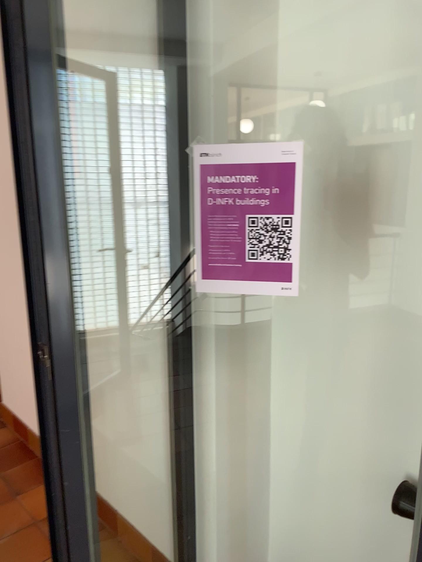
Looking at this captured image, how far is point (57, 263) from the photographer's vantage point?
1.04m

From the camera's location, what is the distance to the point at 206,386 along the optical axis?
146 cm

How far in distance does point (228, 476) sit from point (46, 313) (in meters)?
0.94

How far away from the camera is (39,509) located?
89.3 inches

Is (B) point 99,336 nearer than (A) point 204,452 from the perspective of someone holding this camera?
No

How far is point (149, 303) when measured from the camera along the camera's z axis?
1.65 metres

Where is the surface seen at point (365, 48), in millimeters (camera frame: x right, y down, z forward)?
(406, -595, 1227)

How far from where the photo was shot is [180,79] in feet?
4.34

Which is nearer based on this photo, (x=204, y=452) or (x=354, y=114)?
(x=354, y=114)

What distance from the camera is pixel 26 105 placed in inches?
38.6

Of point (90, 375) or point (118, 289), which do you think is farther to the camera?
point (90, 375)

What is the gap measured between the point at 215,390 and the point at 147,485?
656 mm

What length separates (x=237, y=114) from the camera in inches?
55.0

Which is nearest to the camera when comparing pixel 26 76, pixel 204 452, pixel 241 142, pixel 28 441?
pixel 26 76

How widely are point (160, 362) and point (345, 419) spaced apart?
25.5 inches

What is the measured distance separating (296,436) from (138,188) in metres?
1.01

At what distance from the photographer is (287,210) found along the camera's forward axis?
898 millimetres

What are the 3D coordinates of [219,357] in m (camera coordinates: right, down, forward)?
(0.03, 0.26, 1.48)

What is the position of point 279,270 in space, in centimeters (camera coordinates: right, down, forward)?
(14, -1, 93)

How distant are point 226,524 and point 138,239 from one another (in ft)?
3.46

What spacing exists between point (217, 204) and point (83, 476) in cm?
75

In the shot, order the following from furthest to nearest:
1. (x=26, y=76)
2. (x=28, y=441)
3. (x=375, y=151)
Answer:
(x=28, y=441), (x=375, y=151), (x=26, y=76)

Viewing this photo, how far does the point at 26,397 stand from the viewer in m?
2.95
